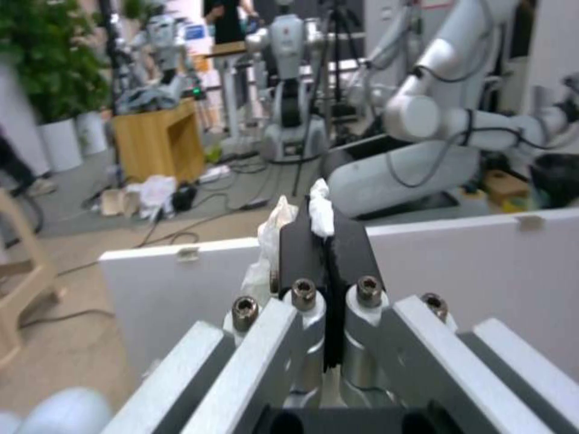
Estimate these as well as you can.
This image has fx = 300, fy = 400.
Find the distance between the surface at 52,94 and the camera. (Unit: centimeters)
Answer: roughly 314.5cm
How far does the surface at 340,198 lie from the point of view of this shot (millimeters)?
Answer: roughly 996mm
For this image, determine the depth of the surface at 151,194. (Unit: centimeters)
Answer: roughly 211.0cm
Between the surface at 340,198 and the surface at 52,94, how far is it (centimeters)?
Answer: roughly 359.0cm
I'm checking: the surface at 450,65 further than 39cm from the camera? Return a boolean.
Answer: true
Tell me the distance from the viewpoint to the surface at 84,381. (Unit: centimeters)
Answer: roughly 98.2cm
